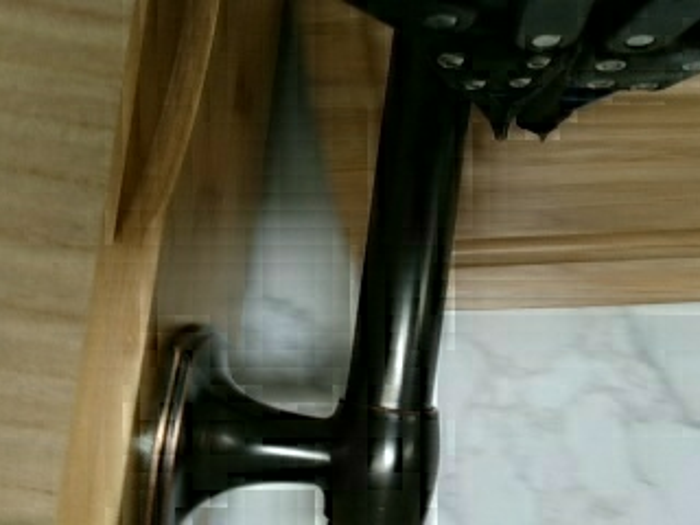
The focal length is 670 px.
What is the Euclidean distance between the surface at (x=388, y=44) and the surface at (x=274, y=237)? Answer in m. No need to be exact. Just the number.
0.08
Report the depth value at the surface at (x=388, y=44). Answer in m. No need to be exact. Just the number.
0.23
The surface at (x=648, y=453) from the surface at (x=453, y=337), distance? Answer in m. No need to be exact. Just the number.
0.08
what depth is the surface at (x=648, y=453) at
Answer in m. No need to be exact. Just the number.
0.24
How far is the surface at (x=460, y=477) from me, looking through this camera? Answer in m. No need to be exact. Just the number.
0.24
Work out how far the surface at (x=460, y=477) is from the surface at (x=600, y=469). Answer in m. No need to be exact. Just the number.
0.05
How far is the surface at (x=600, y=469) from me, looking through this camera? Answer in m. No need to be exact. Just the number.
0.24
